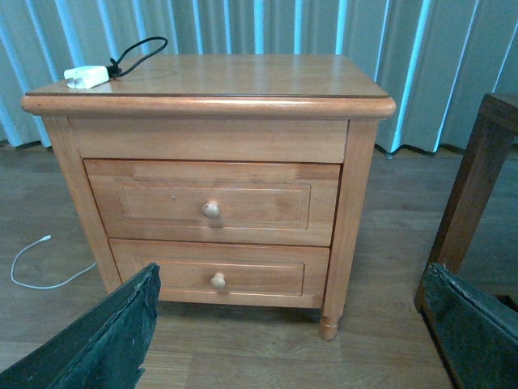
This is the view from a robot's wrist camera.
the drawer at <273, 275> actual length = 14.7 inches
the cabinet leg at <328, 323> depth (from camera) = 25.1 inches
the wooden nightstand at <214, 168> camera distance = 18.2 inches
